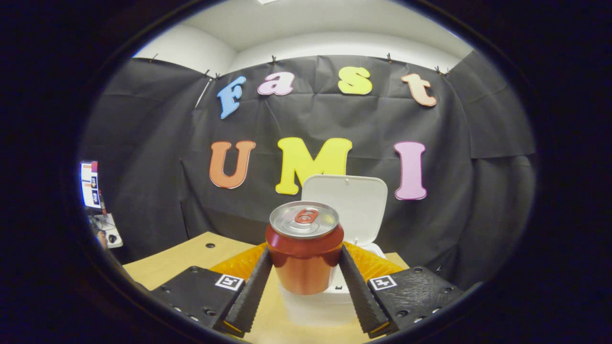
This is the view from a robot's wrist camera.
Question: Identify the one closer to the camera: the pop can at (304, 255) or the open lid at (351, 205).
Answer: The pop can is in front.

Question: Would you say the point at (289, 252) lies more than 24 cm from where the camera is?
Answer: no

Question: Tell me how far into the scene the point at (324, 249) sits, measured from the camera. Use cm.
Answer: 10.0 cm or so.

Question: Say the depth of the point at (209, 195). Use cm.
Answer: Looks like 77.7 cm.

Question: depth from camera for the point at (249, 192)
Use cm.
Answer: 75.1 cm, roughly.

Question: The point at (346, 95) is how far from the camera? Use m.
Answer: Looks like 0.673 m.

